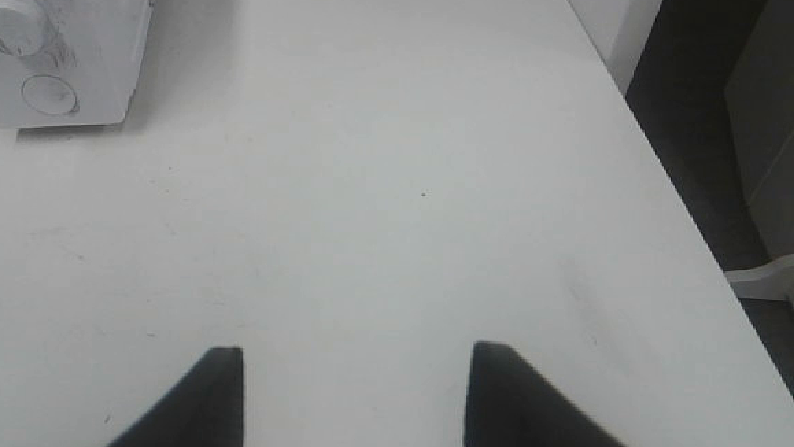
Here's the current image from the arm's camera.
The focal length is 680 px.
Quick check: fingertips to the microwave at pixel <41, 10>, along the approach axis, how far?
35.7 centimeters
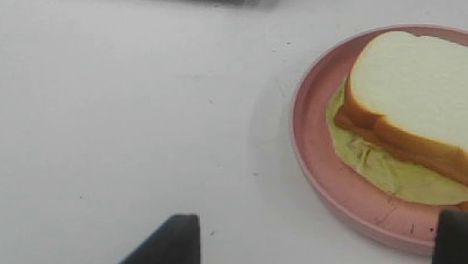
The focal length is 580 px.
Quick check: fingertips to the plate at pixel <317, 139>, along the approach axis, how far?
28.7 centimeters
